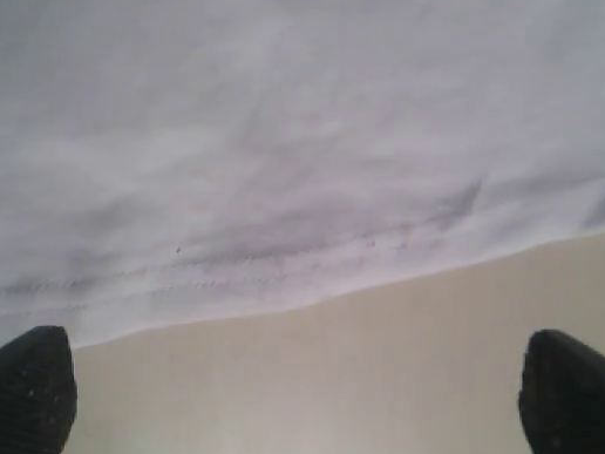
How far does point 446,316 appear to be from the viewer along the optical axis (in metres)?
0.217

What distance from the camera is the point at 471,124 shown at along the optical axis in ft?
0.636

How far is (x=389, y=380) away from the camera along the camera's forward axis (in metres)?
0.221

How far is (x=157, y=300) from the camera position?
0.190m

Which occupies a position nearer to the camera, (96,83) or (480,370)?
(96,83)

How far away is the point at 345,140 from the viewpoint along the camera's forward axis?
186mm

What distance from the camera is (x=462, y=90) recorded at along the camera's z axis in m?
0.189

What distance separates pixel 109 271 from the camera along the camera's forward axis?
183 mm

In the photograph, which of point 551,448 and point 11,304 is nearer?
point 551,448

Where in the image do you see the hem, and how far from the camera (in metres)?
(218, 284), 0.193 metres

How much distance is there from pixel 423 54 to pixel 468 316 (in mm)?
98

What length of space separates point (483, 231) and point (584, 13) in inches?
3.10

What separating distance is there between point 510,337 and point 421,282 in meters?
0.047

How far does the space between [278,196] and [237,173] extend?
1.6cm

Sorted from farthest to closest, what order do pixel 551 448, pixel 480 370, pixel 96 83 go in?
pixel 480 370, pixel 96 83, pixel 551 448

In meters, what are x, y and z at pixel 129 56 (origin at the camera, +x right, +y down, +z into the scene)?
(-0.050, -0.049, 0.165)

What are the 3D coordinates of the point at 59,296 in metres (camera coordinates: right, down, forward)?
(-0.076, 0.021, 0.181)

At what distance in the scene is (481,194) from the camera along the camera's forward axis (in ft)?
0.666
